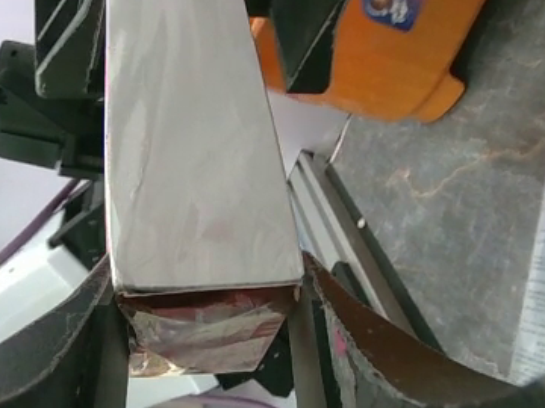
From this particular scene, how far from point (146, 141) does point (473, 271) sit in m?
0.323

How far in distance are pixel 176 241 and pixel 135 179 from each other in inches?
0.69

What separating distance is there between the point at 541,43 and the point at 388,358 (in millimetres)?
371

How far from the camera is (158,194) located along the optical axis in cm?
12.4

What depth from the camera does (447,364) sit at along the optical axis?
82 millimetres

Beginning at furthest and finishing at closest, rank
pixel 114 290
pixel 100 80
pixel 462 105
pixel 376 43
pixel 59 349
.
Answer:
1. pixel 462 105
2. pixel 376 43
3. pixel 100 80
4. pixel 114 290
5. pixel 59 349

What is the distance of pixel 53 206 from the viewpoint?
1.401 feet

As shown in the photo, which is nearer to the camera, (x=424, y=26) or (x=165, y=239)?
(x=165, y=239)

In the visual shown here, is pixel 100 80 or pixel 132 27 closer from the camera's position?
pixel 132 27

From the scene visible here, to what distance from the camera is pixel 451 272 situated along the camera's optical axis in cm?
42.6

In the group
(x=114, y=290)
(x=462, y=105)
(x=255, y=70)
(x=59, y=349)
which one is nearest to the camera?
(x=59, y=349)

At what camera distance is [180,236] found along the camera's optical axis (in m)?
0.120

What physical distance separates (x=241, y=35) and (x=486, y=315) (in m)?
0.293

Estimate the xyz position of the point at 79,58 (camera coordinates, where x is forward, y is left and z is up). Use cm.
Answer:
(22.8, 7.7, 5.8)

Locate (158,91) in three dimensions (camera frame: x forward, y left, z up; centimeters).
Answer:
(14.0, 2.8, 2.7)

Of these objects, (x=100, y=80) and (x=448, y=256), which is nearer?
(x=100, y=80)

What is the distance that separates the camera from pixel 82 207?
0.385m

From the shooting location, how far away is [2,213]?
2.363ft

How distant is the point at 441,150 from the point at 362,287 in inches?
5.45

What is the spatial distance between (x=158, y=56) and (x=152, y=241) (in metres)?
0.053

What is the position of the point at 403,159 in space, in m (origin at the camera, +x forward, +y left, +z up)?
(0.521, -0.112, 0.039)

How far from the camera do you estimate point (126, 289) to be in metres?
0.112

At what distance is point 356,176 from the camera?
1.951 ft
